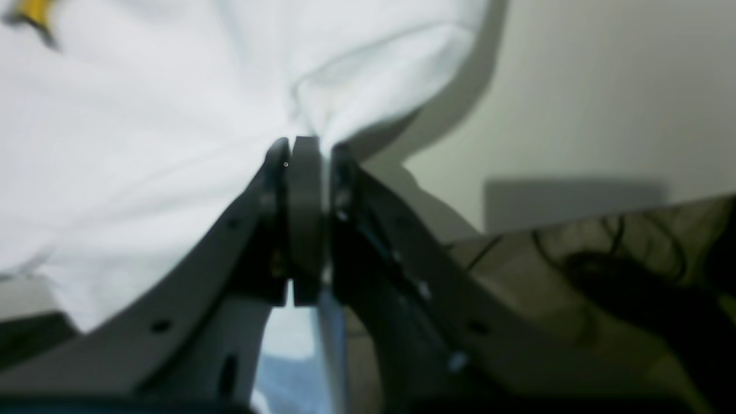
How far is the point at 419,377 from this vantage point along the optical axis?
6.9cm

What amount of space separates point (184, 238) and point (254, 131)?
4.9 centimetres

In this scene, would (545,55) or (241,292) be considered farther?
(545,55)

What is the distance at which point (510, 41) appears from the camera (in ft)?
0.37

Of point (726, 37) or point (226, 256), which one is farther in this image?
point (726, 37)

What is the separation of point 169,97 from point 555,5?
0.12 metres

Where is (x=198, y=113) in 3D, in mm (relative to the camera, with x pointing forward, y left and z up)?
(131, 58, 32)

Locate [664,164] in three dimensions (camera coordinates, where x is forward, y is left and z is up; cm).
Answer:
(11.3, -8.0, 1.2)

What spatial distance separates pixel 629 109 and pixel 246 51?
11.1 centimetres

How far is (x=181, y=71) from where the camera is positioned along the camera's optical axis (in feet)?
0.42

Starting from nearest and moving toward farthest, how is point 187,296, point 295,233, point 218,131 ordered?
point 187,296 → point 295,233 → point 218,131

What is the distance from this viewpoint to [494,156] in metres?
0.12

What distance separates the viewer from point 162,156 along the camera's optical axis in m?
0.14

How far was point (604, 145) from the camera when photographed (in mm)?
114

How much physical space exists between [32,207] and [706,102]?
0.795 ft

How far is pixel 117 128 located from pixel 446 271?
138 mm

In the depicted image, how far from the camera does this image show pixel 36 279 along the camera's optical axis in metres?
0.16

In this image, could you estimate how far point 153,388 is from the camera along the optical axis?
4.7cm

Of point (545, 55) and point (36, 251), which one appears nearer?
point (545, 55)

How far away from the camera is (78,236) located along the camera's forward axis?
152 mm

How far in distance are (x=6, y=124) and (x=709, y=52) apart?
0.807 feet

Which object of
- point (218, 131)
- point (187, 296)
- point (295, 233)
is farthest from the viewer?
point (218, 131)

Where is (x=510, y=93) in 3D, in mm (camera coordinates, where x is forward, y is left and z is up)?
(115, -40, 33)
